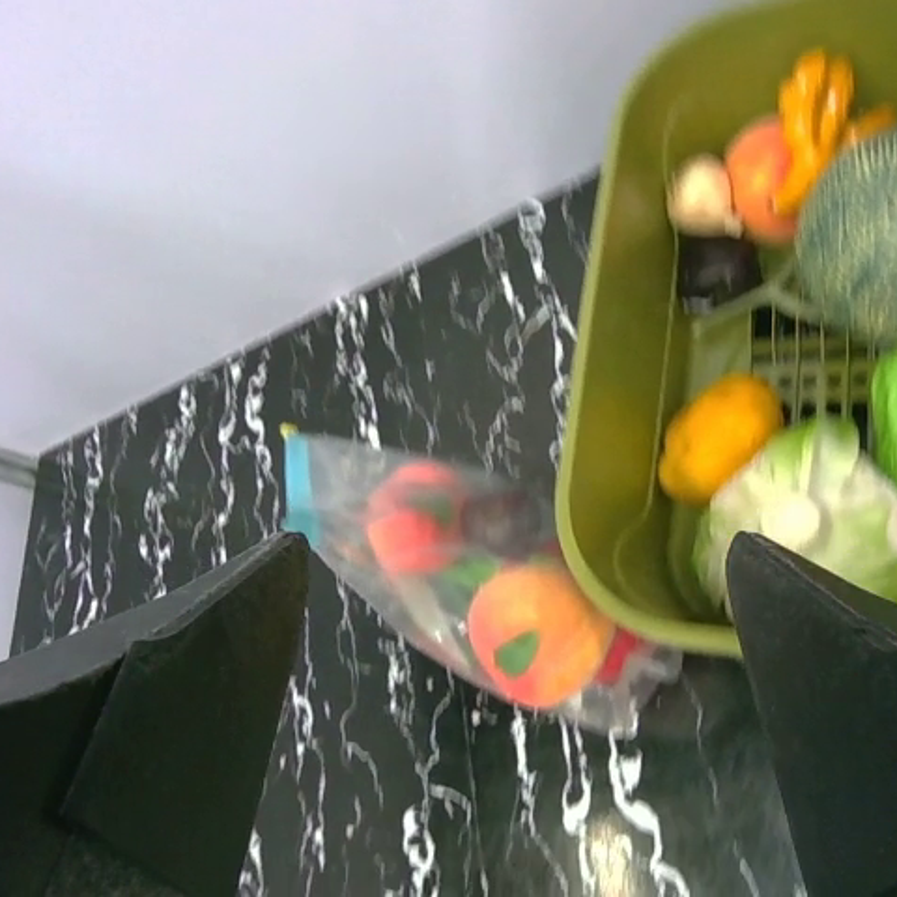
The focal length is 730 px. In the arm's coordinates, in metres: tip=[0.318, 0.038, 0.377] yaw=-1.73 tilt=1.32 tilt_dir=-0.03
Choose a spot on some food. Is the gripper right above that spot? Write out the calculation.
Food: at (735, 415)
Spot straight below the gripper: (806, 702)
Gap right in the picture ≈ -0.003 m
Gap up in the picture ≈ 0.159 m
Picture right, in the arm's axes = (cos(yaw), sin(yaw)) = (cos(-1.73), sin(-1.73)) = (-0.159, -0.987)
Picture up, in the arm's axes = (-sin(yaw), cos(yaw)) = (0.987, -0.159)
Move = gap right × picture right + gap up × picture up = -0.003 × (-0.159, -0.987) + 0.159 × (0.987, -0.159) = (0.157, -0.022) m
Target = tip + move = (0.318, 0.038) + (0.157, -0.022) = (0.475, 0.016) m
Distance to move = √(0.157² + (-0.022)²) = 0.159 m
Lined up (within 0.02 m)? 0.159 ≥ 0.02, so no
